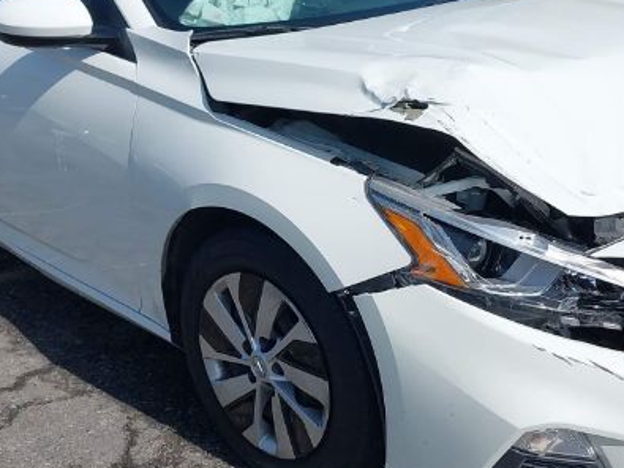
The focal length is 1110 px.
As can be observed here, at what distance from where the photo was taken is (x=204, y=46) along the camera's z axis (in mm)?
3185

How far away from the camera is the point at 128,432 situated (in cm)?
348

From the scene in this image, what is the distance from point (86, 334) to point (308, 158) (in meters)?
1.67

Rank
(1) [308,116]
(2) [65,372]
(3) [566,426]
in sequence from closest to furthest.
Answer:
(3) [566,426], (1) [308,116], (2) [65,372]

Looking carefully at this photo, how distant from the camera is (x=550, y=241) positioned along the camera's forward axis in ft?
8.28

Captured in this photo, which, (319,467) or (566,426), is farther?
(319,467)

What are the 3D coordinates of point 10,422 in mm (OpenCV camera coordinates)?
(-954, 596, 3572)

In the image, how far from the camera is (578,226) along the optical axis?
2.61 meters

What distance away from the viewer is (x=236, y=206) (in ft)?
9.58

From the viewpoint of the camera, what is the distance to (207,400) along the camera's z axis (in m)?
3.30

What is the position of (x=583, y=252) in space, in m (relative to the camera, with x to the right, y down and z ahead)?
(0.62, 0.04, 2.52)

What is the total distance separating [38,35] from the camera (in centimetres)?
329

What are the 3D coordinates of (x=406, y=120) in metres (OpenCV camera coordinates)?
(0.23, -0.27, 2.64)

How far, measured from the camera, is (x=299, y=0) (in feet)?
11.7

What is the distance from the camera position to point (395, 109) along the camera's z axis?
105 inches

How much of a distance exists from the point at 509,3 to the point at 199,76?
110 cm

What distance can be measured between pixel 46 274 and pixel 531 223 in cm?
194

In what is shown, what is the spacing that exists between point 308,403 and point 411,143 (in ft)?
2.46

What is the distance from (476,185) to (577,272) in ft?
1.15

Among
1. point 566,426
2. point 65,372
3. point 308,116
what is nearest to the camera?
point 566,426

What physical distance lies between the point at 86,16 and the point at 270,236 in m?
0.97

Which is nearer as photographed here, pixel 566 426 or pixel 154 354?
pixel 566 426
